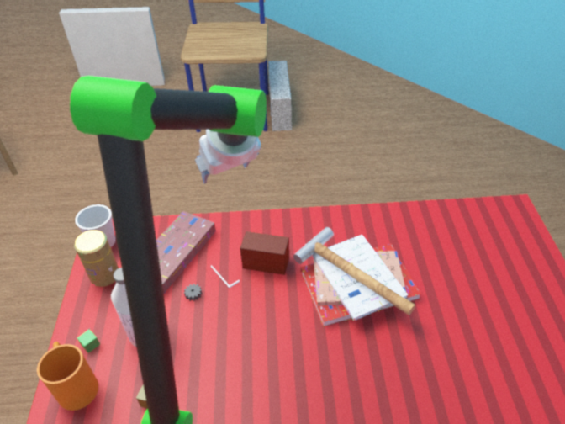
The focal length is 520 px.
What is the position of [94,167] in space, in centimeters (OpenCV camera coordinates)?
(-98.3, -23.1, 279.3)

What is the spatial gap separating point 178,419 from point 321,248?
49.2 cm

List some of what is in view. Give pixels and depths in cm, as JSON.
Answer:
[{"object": "hammer", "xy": [351, 269], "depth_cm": 111.9}, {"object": "block", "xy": [88, 341], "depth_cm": 106.3}, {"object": "box", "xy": [182, 245], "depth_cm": 123.3}]

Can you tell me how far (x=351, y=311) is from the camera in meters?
1.071

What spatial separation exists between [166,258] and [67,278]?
126.3cm

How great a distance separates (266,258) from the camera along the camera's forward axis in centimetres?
117.0

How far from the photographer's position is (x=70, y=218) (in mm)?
2531

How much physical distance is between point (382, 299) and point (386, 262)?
4.32 inches

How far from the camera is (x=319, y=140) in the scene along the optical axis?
2.916m

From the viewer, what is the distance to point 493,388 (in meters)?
0.986

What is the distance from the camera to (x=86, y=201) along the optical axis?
8.566 feet

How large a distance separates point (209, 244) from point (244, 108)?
673mm

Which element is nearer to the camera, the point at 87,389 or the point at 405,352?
the point at 87,389

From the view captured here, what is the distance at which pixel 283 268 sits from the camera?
1183 mm

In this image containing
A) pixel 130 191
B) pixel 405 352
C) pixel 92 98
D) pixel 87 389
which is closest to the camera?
pixel 92 98

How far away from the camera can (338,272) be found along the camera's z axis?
3.758 ft

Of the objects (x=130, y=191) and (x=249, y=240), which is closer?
(x=130, y=191)

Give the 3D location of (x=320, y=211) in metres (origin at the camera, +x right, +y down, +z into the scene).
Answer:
(0.100, -0.001, 1.342)
